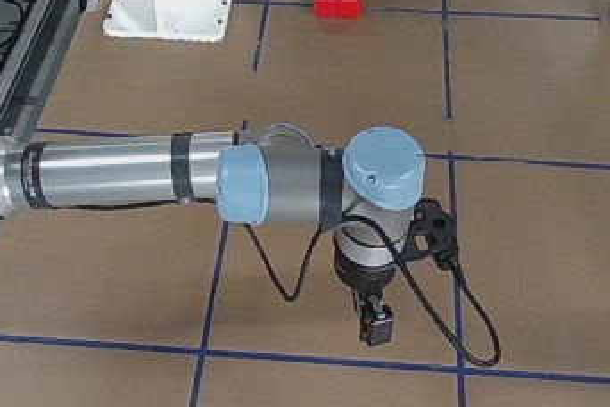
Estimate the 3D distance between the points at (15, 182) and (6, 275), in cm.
45.2
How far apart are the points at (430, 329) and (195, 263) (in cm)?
40.4
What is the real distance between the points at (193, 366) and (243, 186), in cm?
51.4
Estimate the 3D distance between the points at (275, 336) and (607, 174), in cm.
67.5
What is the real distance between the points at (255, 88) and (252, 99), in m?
0.031
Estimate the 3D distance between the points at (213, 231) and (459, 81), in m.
0.586
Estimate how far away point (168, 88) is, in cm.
134.0
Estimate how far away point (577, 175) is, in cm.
121.8
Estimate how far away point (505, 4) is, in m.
1.485
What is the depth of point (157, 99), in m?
1.318
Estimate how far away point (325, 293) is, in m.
1.077
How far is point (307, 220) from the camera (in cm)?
62.3
